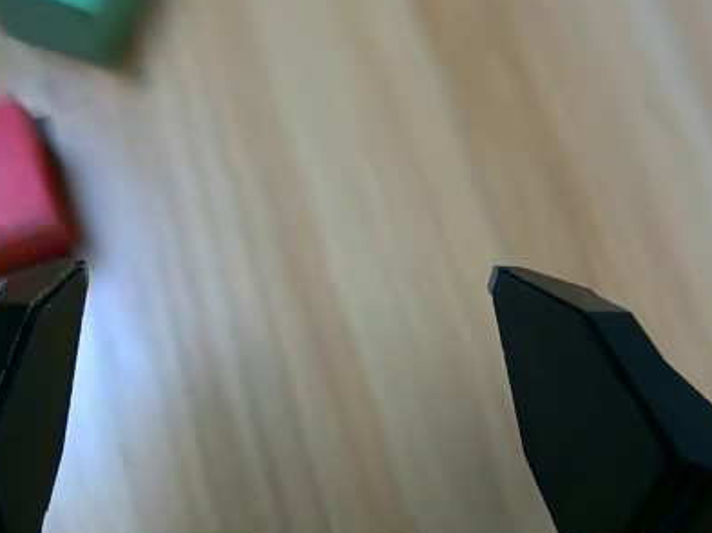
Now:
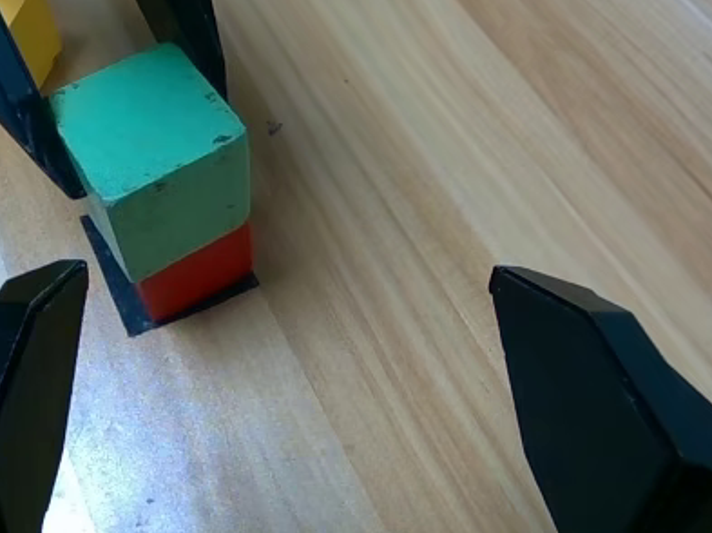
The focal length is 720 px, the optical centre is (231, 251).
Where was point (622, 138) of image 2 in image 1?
[523, 174]
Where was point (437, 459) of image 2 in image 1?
[212, 491]
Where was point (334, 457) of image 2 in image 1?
[111, 468]
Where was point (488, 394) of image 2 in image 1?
[284, 434]
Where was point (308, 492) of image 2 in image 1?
[76, 499]
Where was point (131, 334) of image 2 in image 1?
out of view
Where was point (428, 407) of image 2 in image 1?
[220, 435]
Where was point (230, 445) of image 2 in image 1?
hidden
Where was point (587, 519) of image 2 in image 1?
on the gripper
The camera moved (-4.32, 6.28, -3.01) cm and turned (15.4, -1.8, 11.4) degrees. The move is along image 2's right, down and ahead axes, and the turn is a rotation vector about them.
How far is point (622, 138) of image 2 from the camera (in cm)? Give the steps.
Same point in image 1: (523, 174)
Lens distortion: small
With the camera's turn undone = (523, 174) rotated by (-15.4, 1.8, -11.4) degrees = (547, 308)
Shift in y = 308 - 138 = 170 px
Pixels from centre = 308 - 251 = 57 px
Depth = (focal length * move down - pixels from centre * move ahead) / shift = (720 * 6.28 - 57 * (-3.01)) / 170 = (4521.6 - (-171.57)) / 170 = 4693.17 / 170 = 27.6 cm
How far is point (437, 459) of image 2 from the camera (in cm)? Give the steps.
Same point in image 1: (212, 491)
Lens distortion: small
With the camera's turn undone = (212, 491) rotated by (-15.4, 1.8, -11.4) degrees = (309, 729)
Shift in y = 729 - 459 = 270 px
Pixels from centre = 729 - 251 = 478 px
Depth = (focal length * move down - pixels from centre * move ahead) / shift = (720 * 6.28 - 478 * (-3.01)) / 270 = (4521.6 - (-1438.78)) / 270 = 5960.38 / 270 = 22.1 cm
